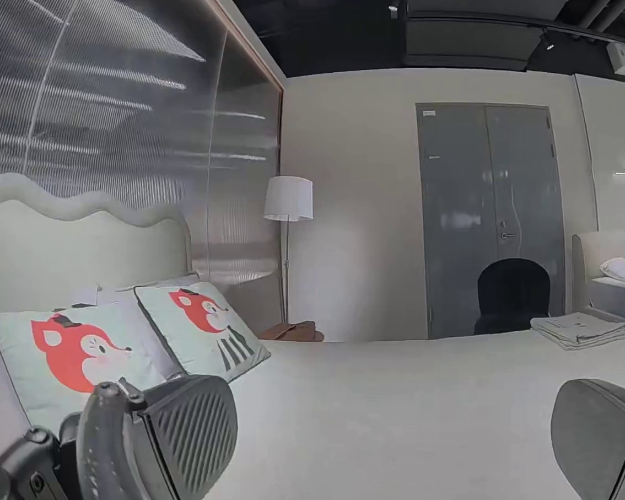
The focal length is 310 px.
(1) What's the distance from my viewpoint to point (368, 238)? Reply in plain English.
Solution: 2.86 m from the camera.
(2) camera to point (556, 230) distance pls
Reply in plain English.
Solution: Roughly 2.38 m from the viewpoint.
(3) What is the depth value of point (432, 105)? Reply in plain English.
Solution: Somewhere near 2.70 m.
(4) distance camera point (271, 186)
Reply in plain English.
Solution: Estimated at 2.28 m.
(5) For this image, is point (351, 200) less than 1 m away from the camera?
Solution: No.
